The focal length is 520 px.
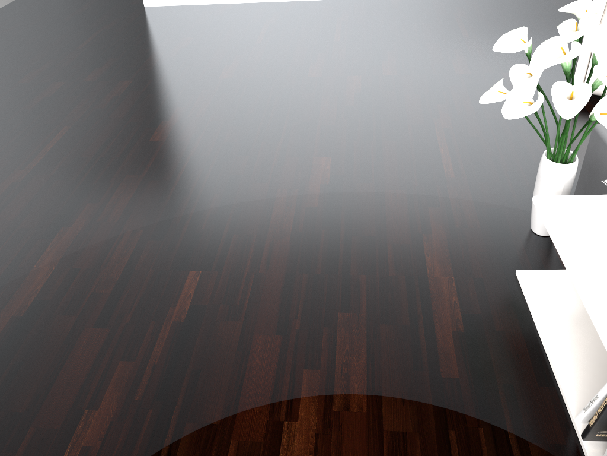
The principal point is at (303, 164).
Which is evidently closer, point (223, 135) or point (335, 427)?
point (335, 427)

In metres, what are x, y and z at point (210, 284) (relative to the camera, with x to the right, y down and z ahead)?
(-0.31, 0.40, 1.74)

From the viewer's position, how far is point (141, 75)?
323cm

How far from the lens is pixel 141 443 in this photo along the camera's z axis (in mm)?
1304

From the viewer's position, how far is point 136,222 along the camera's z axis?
203 centimetres

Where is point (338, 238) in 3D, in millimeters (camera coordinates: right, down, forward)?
(125, 263, 1882)

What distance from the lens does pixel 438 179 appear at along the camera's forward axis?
2.13 metres

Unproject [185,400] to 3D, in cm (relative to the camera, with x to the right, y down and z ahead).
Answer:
(-32, 63, 139)

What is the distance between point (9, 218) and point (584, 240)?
2.06 meters

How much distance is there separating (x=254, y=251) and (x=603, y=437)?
1.13m

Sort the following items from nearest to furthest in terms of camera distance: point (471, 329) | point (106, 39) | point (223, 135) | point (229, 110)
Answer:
point (471, 329), point (223, 135), point (229, 110), point (106, 39)

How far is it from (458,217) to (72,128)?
197cm

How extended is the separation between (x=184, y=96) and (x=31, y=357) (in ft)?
5.57

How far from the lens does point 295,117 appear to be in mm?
2653

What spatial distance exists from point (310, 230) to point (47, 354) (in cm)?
93

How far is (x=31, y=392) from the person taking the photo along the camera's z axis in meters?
1.45

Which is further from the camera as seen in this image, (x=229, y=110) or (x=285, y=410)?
(x=229, y=110)

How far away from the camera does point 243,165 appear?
231 centimetres

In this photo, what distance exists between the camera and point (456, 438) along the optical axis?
1263 millimetres

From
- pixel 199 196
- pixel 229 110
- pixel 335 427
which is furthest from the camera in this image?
pixel 229 110

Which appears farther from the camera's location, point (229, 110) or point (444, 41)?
point (444, 41)

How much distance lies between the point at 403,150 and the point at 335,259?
74 cm

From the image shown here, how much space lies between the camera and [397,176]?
7.12 ft
